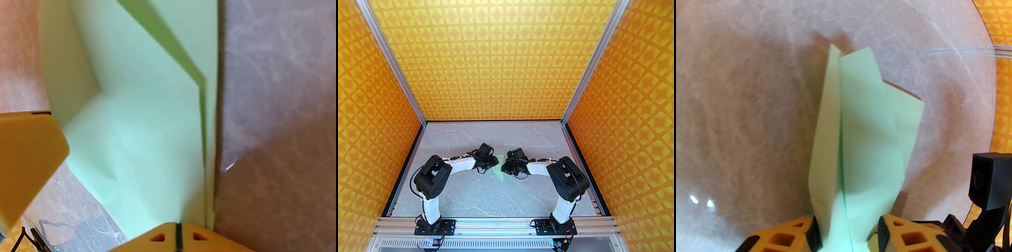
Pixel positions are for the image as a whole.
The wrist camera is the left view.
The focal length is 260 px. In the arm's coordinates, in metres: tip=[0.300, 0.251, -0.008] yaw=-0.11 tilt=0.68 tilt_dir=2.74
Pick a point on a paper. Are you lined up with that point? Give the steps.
Paper: at (147, 115)
Where the gripper would land, going straight down: (182, 226)
Error right in the image ≈ -0.013 m
Error up in the image ≈ 0.043 m
Image right, in the arm's axes = (cos(yaw), sin(yaw)) = (cos(-0.11), sin(-0.11)) = (0.994, -0.110)
Image up, in the arm's axes = (-sin(yaw), cos(yaw)) = (0.110, 0.994)
Move = error right × image right + error up × image up = -0.013 × (0.994, -0.110) + 0.043 × (0.110, 0.994) = (-0.008, 0.044) m
New position = tip + move = (0.300, 0.251) + (-0.008, 0.044) = (0.292, 0.295) m
Distance to move = √((-0.008)² + 0.044²) = 0.045 m
Lined up (within 0.02 m)? 0.045 ≥ 0.02, so no
